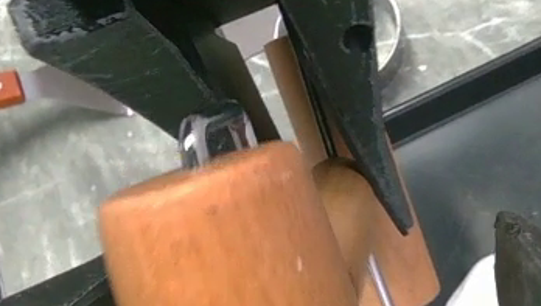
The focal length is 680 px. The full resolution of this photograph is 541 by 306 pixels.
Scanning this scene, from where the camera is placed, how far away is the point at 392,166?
19.1 centimetres

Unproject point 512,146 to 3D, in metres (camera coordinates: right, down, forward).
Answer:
(0.152, -0.004, 0.408)

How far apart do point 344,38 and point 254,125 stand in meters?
0.046

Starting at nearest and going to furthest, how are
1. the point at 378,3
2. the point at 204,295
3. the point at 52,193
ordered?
1. the point at 204,295
2. the point at 378,3
3. the point at 52,193

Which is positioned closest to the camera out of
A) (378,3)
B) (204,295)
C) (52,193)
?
(204,295)

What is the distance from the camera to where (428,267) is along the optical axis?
0.213 m

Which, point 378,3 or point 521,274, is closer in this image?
point 521,274

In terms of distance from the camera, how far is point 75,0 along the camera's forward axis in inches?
4.99

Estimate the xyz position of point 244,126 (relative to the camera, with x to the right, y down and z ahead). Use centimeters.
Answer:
(-0.6, -0.7, 17.1)

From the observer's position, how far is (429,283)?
21.3cm

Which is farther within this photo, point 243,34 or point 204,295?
point 243,34

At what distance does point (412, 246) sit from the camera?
0.686 feet

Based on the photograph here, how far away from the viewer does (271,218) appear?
0.100m

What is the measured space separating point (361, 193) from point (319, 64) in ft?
0.159

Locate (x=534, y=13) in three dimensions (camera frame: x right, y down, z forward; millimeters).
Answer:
(175, -93, 426)

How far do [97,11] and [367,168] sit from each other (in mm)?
89

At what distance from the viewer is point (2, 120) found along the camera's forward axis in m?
0.532

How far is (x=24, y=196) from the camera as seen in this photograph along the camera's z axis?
0.508 m

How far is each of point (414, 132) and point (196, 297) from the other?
1.146ft

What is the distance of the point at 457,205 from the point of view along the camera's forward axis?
0.409 meters

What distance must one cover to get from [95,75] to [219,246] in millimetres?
59

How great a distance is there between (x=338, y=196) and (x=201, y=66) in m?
0.052
